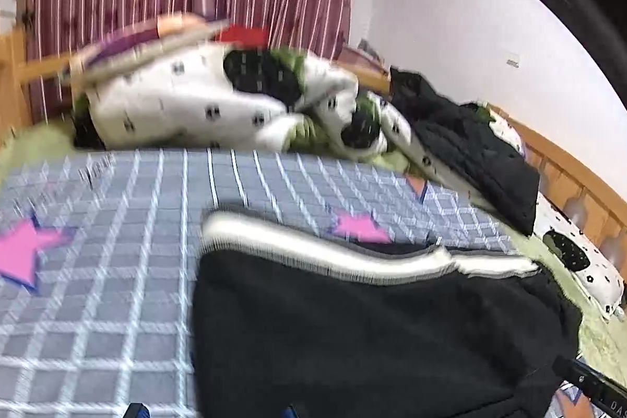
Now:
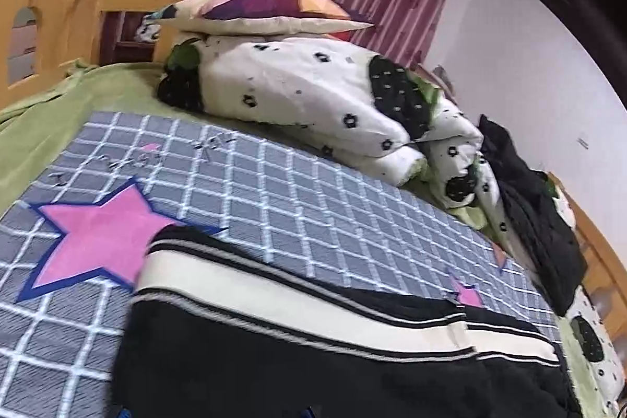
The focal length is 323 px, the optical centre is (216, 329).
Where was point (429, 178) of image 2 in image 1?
[325, 137]
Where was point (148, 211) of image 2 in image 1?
[33, 229]
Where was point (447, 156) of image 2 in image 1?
[329, 111]
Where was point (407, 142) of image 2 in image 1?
[282, 112]
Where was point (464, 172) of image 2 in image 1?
[349, 119]
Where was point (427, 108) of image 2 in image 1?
[293, 76]
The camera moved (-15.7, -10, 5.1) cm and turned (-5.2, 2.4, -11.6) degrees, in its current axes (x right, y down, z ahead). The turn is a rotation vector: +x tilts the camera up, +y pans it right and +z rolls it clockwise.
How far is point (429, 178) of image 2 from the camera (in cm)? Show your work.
In image 1: (325, 137)
Lens distortion: too large to triangulate
Estimated depth: about 53.1 cm
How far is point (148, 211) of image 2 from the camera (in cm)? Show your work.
In image 1: (33, 229)
Lens distortion: too large to triangulate
Estimated depth: about 28.6 cm
